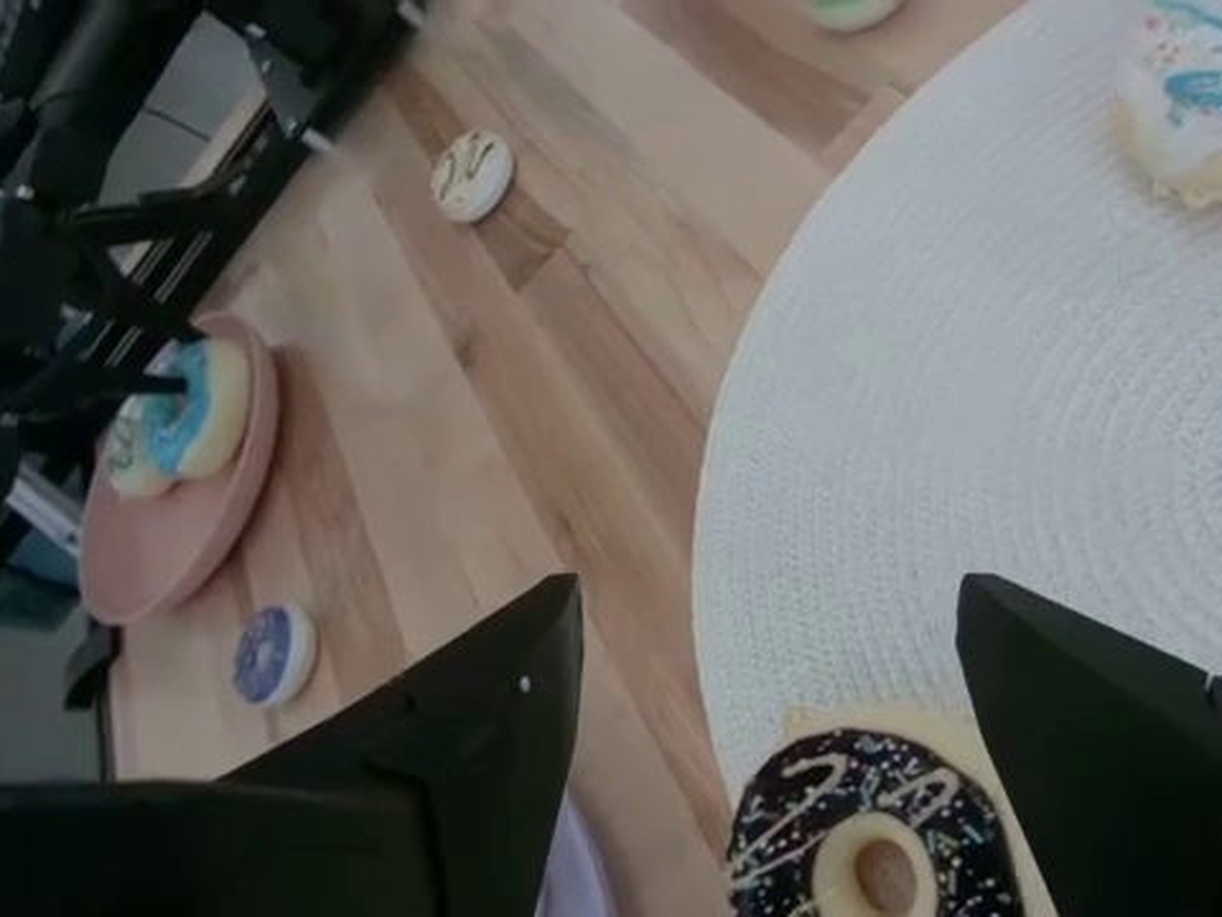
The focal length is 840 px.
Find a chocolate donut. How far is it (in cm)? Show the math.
Pixel: (856, 788)
Edge pixels: (737, 822), (999, 822)
Size in the image = 999 - 737 = 262 px
Real size: about 6.5 cm
Distance from the camera = focal length * real size / size in the image = 840 * 6.5 / 262 = 20.8 cm
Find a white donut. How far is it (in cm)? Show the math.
Pixel: (194, 421)
Edge pixels: (194, 342), (194, 477)
Size in the image = 477 - 342 = 135 px
Real size: about 7.6 cm
Distance from the camera = focal length * real size / size in the image = 840 * 7.6 / 135 = 47.3 cm
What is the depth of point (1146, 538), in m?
0.208
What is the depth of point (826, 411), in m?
0.273
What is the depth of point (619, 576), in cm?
30.4
